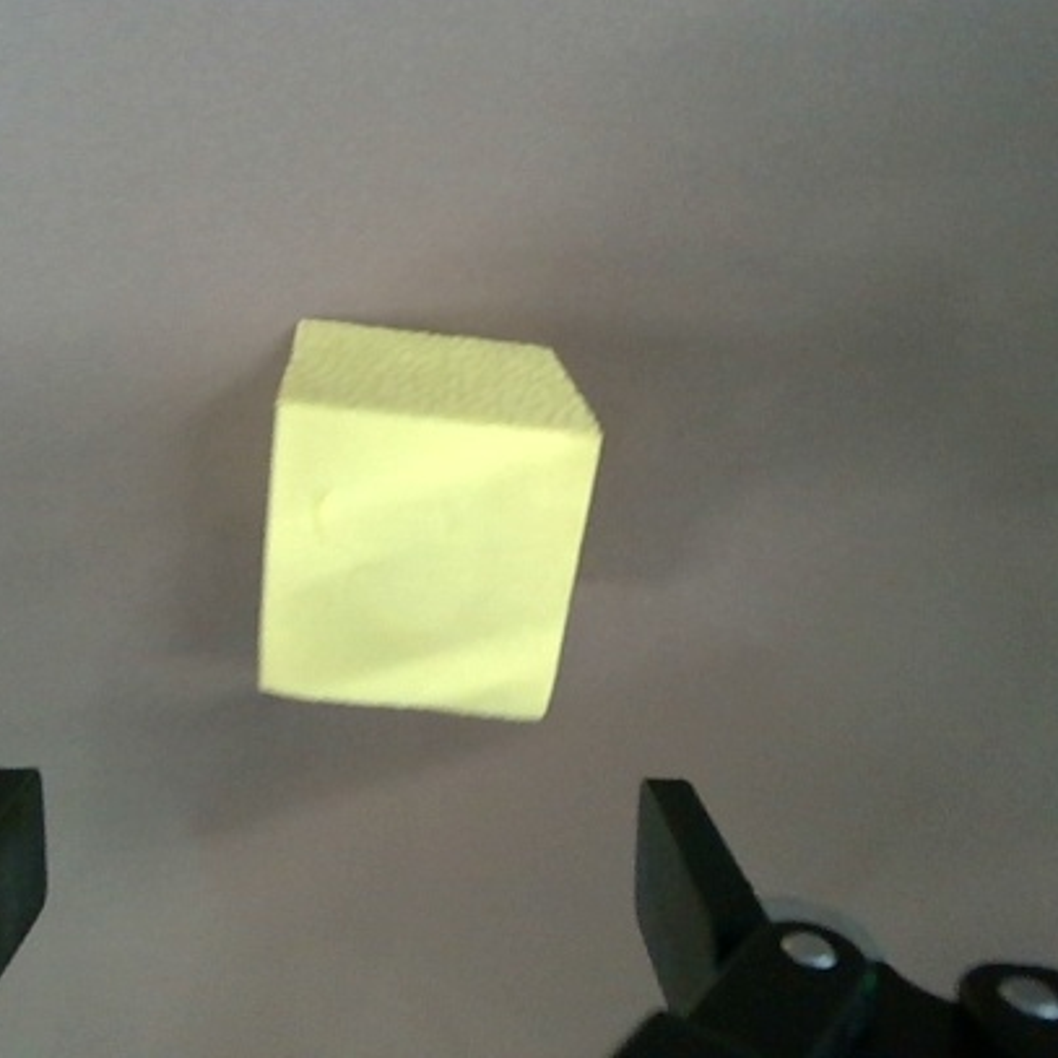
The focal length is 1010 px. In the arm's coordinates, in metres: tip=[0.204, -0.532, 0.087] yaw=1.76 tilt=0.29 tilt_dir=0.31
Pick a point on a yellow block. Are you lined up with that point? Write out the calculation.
Yellow block: at (425, 521)
Going straight down, the gripper lands at: (346, 694)
Gap right in the picture ≈ 0.016 m
Gap up in the picture ≈ 0.037 m
Picture right, in the arm's axes = (cos(yaw), sin(yaw)) = (cos(1.76), sin(1.76)) = (-0.188, 0.982)
Picture up, in the arm's axes = (-sin(yaw), cos(yaw)) = (-0.982, -0.188)
Move = gap right × picture right + gap up × picture up = 0.016 × (-0.188, 0.982) + 0.037 × (-0.982, -0.188) = (-0.039, 0.009) m
Goal = tip + move = (0.204, -0.532) + (-0.039, 0.009) = (0.165, -0.523) m
Length of the move = √((-0.039)² + 0.009²) = 0.040 m
Lined up (within 0.02 m)? 0.040 ≥ 0.02, so no
